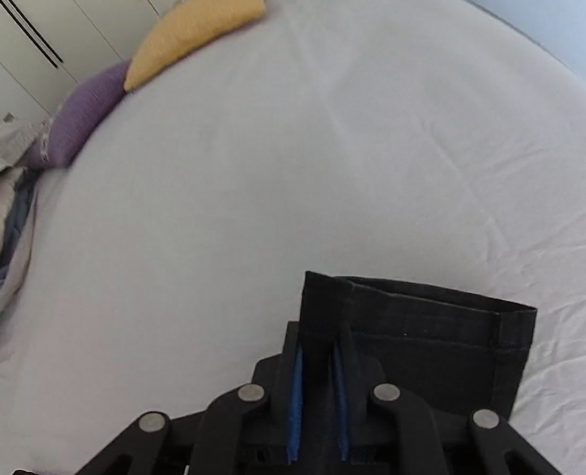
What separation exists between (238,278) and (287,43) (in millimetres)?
421

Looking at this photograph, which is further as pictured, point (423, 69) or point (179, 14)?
point (179, 14)

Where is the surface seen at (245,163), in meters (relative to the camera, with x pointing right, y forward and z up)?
(-0.058, 0.385, 0.089)

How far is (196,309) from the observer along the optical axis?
317mm

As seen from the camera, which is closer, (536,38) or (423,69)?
(423,69)

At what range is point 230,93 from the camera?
0.486 m

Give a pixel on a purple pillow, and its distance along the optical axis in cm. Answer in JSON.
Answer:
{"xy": [85, 116], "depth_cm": 67.9}

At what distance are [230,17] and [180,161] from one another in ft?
1.362

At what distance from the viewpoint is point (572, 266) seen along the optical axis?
0.176m

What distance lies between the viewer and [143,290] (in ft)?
1.195

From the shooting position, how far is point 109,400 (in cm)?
31.7

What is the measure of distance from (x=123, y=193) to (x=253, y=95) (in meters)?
0.264

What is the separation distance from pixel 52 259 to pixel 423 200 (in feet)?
2.161

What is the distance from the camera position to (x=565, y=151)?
0.688 feet

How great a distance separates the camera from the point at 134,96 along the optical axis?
702 millimetres

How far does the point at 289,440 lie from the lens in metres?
0.066

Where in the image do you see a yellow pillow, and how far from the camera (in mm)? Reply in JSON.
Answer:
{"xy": [201, 26], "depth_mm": 619}

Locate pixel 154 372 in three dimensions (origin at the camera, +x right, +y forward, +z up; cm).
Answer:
(-15.0, 30.5, -14.2)

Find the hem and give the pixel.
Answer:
(415, 329)

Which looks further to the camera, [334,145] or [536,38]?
[536,38]
